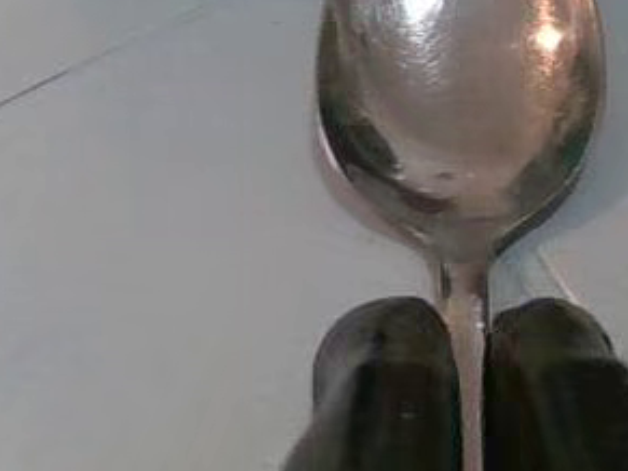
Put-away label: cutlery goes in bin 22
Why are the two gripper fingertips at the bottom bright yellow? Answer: They aren't yellow; the gripper fingertips are dark, close to black.
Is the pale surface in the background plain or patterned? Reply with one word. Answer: Plain
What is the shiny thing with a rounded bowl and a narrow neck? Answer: A metal spoon
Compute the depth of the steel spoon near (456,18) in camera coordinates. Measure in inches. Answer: about 4.9 inches
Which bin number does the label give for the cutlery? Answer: Bin 22
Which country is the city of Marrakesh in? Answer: Marrakesh is in Morocco.
